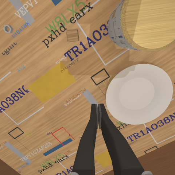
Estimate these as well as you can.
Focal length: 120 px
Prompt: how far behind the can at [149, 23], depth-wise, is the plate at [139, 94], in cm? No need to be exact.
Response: 14

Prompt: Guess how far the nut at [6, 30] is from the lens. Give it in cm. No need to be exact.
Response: 23

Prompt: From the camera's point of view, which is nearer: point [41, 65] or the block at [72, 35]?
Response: block at [72, 35]

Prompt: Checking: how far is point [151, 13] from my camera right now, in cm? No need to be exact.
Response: 13

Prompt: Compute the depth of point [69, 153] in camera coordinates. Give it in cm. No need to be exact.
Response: 34

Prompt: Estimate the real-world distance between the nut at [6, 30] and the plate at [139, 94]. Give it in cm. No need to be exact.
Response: 29

